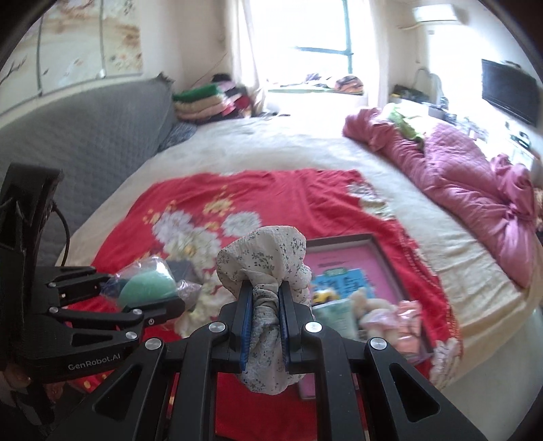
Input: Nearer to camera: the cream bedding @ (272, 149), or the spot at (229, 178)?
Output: the spot at (229, 178)
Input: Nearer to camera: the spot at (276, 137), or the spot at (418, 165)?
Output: the spot at (418, 165)
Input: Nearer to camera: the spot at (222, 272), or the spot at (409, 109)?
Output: the spot at (222, 272)
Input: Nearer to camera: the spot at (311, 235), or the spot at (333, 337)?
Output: the spot at (333, 337)
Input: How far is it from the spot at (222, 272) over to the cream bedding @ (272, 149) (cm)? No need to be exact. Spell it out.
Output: ninety-six centimetres
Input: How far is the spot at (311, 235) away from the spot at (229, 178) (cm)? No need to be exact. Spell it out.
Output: thirty-eight centimetres
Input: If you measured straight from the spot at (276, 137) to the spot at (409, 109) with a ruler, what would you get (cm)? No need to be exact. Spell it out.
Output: ninety-nine centimetres
